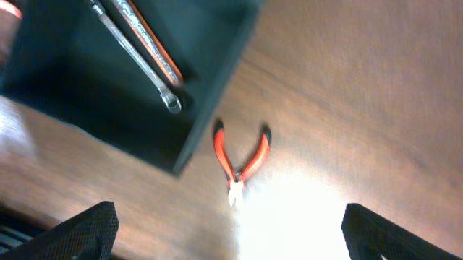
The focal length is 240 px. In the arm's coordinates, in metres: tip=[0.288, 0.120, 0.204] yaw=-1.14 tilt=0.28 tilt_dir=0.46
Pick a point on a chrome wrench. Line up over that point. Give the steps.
Chrome wrench: pixel (171, 100)
Spot straight below the gripper: (231, 131)
Gap right in the image ≈ -0.078 m
Gap up in the image ≈ 0.039 m
Image right, in the arm's axes = (cos(yaw), sin(yaw)) = (cos(-1.14), sin(-1.14)) = (0.418, -0.909)
Image up, in the arm's axes = (-sin(yaw), cos(yaw)) = (0.909, 0.418)
Move = gap right × image right + gap up × image up = -0.078 × (0.418, -0.909) + 0.039 × (0.909, 0.418) = (0.003, 0.087) m
Target = tip + move = (0.288, 0.120) + (0.003, 0.087) = (0.291, 0.207) m
Distance to move = √(0.003² + 0.087²) = 0.087 m
Lined up before moving (within 0.02 m)? 0.087 ≥ 0.02, so no
